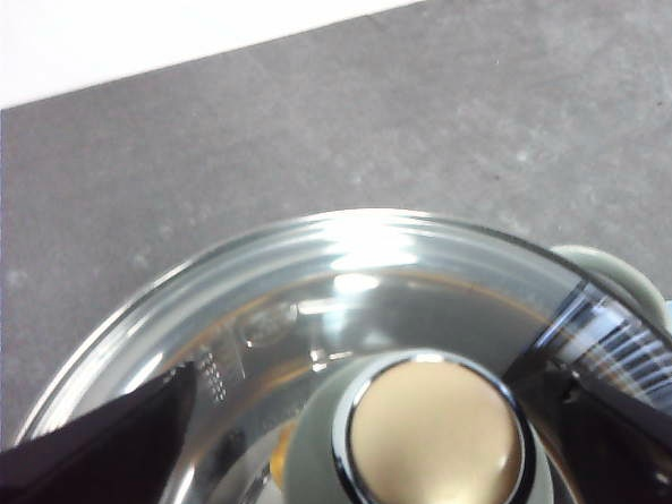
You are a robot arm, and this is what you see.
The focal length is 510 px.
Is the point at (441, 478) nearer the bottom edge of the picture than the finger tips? yes
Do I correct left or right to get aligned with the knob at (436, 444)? right
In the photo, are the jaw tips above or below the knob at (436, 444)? above
